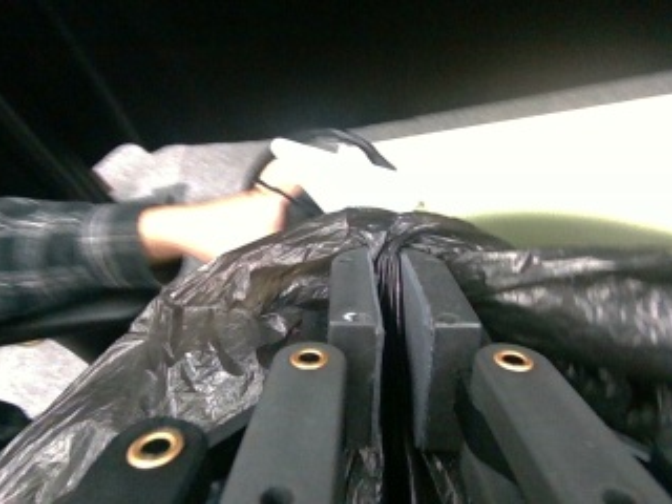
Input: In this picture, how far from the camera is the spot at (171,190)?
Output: Approx. 1521 mm.
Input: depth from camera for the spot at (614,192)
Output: Approx. 404 mm.
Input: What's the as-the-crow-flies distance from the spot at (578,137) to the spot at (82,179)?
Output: Approx. 1243 mm.
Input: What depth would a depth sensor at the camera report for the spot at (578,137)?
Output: Approx. 456 mm.
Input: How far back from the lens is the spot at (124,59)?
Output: Approx. 1111 mm.
